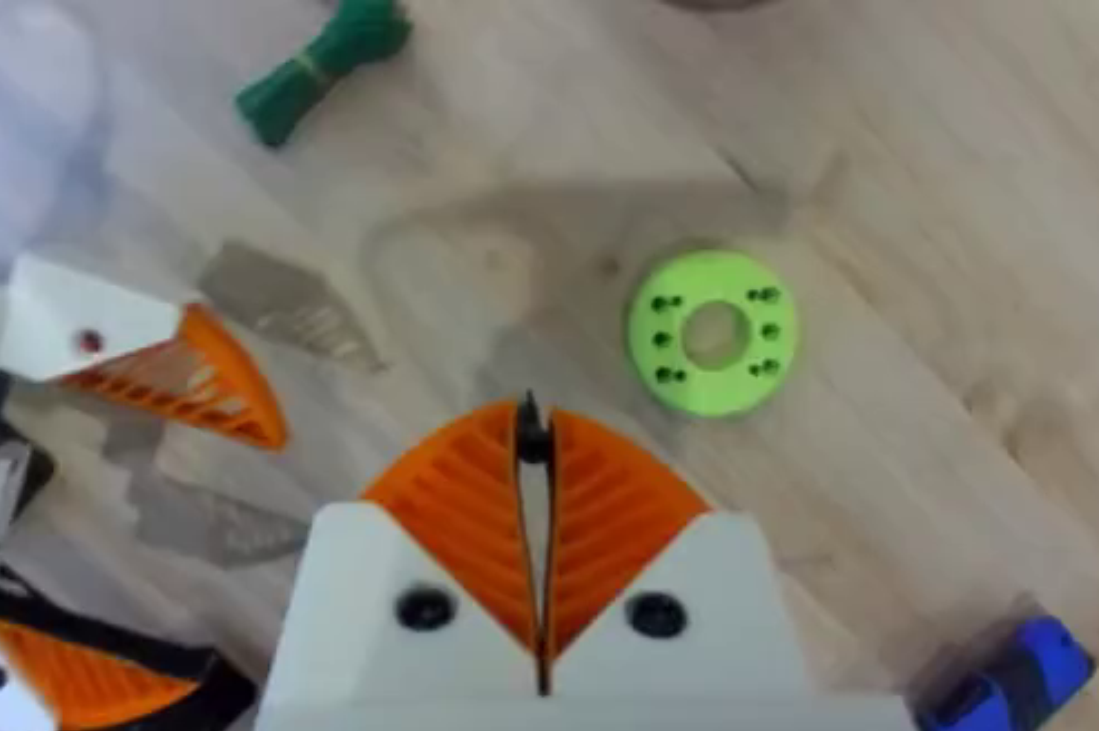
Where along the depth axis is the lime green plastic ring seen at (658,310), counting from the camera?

Approximately 43.6 cm.

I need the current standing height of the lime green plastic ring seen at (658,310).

Approximately 2.1 cm.

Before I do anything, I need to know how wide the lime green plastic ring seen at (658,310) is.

Approximately 9.1 cm.

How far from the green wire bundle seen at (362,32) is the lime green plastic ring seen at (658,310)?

Approximately 20.2 cm.

